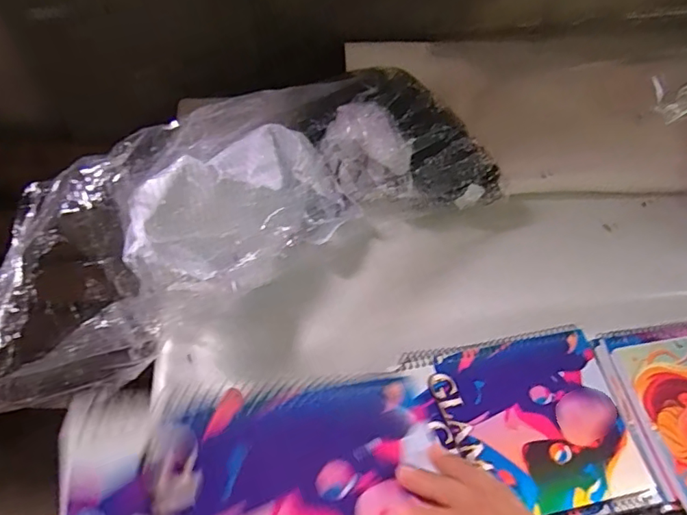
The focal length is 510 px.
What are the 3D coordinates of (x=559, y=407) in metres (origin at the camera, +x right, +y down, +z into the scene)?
(0.195, 0.136, 0.459)

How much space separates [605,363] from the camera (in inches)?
19.02

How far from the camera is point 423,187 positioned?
1.771ft

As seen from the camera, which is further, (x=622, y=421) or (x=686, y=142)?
(x=686, y=142)

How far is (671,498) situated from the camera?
0.422 m

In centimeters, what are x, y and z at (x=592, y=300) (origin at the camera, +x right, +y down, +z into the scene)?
(26.2, 4.6, 53.4)

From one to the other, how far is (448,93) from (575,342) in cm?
35.8

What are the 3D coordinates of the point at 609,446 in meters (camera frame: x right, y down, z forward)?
(0.233, 0.165, 0.443)

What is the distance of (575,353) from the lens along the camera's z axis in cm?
48.4

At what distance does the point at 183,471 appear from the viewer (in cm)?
25.8

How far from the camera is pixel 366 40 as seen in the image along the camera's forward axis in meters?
0.712

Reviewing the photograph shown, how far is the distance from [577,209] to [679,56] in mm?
234

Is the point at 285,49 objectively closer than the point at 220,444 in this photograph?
No

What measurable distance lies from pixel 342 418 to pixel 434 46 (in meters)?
0.572

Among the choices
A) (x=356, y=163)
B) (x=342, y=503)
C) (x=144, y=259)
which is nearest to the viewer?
(x=342, y=503)

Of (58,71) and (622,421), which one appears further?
(58,71)

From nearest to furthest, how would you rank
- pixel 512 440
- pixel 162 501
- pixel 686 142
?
pixel 162 501, pixel 512 440, pixel 686 142

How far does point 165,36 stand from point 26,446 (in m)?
1.053

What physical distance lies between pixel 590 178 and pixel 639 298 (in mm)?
154

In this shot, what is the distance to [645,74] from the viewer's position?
0.618m

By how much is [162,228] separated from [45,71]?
0.446 m

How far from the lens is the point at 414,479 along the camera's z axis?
28.8 cm

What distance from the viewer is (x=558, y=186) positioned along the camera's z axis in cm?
60.3
